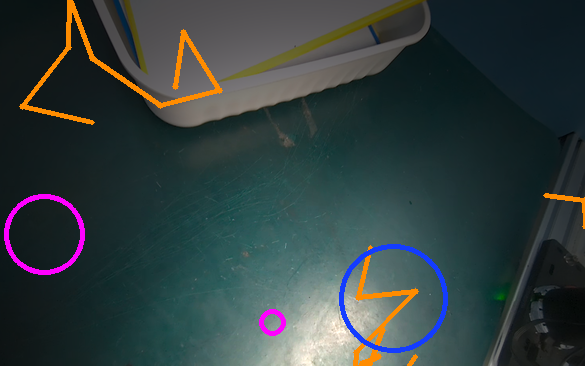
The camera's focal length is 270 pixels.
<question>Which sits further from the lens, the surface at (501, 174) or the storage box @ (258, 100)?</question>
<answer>surface at (501, 174)</answer>
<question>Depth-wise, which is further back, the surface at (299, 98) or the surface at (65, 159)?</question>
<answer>surface at (299, 98)</answer>
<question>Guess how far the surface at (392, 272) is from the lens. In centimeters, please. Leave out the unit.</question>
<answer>30.3</answer>
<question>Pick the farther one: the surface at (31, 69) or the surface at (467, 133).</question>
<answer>surface at (467, 133)</answer>
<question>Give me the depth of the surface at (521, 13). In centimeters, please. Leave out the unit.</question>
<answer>43.5</answer>
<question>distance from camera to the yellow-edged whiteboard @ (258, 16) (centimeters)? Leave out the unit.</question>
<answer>30.7</answer>
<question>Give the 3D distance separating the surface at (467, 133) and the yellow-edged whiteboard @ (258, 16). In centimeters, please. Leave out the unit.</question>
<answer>32.2</answer>
